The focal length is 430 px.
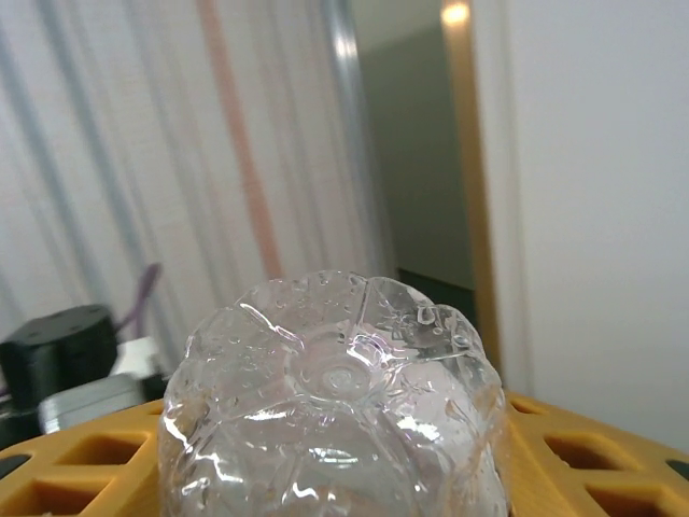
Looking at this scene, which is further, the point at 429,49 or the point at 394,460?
the point at 429,49

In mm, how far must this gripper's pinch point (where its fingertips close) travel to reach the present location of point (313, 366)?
26

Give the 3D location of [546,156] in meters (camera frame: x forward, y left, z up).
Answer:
(0.644, -0.312, 0.151)

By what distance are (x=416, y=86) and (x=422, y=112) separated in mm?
168

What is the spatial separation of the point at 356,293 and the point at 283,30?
80.4 cm

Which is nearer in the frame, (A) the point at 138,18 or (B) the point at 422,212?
(A) the point at 138,18

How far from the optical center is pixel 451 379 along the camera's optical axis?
2.89 inches

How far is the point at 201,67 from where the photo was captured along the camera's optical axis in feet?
2.326

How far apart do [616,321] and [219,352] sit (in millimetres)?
713

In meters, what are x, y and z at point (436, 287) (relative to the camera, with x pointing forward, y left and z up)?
(3.265, -0.727, -0.240)

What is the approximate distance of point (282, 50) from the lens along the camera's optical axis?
0.774m

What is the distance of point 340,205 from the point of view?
2.923ft

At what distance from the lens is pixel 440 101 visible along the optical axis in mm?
2621

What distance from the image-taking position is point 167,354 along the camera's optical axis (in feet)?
2.480

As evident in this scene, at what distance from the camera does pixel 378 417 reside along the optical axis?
0.066m

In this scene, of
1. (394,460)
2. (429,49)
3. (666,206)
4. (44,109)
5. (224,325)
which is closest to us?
(394,460)

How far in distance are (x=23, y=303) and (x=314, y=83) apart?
61.7 centimetres

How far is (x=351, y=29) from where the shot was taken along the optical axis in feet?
2.657

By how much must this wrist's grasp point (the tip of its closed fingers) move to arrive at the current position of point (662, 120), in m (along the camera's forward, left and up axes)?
(0.409, -0.383, 0.196)

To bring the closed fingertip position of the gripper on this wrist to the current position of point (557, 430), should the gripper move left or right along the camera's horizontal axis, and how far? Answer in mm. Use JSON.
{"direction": "right", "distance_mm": 36}

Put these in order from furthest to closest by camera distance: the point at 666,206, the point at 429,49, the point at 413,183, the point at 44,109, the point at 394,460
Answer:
the point at 413,183
the point at 429,49
the point at 44,109
the point at 666,206
the point at 394,460

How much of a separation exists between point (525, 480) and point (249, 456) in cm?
4.4

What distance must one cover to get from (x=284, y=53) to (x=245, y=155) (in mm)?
202

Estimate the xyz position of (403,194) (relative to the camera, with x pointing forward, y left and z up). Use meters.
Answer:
(3.202, -0.461, 0.463)

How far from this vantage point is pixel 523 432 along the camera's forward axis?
0.234 feet

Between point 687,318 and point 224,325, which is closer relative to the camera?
point 224,325

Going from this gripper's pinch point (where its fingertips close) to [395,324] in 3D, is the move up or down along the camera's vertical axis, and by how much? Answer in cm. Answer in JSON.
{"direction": "up", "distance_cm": 2.1}
